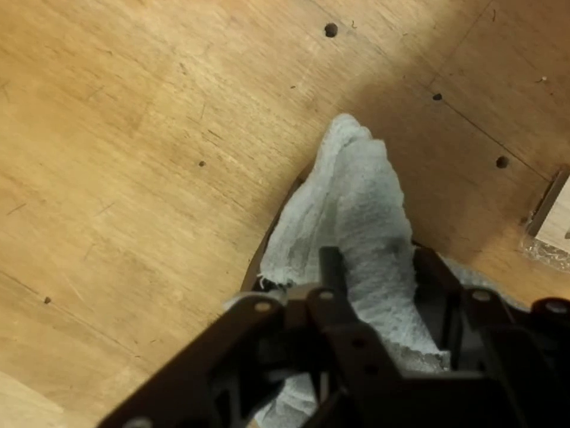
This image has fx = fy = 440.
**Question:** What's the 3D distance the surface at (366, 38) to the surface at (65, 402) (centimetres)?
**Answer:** ~38.1 cm

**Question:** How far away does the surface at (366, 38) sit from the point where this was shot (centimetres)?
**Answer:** ~30.7 cm

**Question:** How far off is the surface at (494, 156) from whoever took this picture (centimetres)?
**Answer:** ~32.0 cm

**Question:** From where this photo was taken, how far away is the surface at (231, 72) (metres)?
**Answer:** ~0.315 m

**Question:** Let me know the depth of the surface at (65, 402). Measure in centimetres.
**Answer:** ~37.6 cm

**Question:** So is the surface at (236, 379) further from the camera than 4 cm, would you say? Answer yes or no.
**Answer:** yes

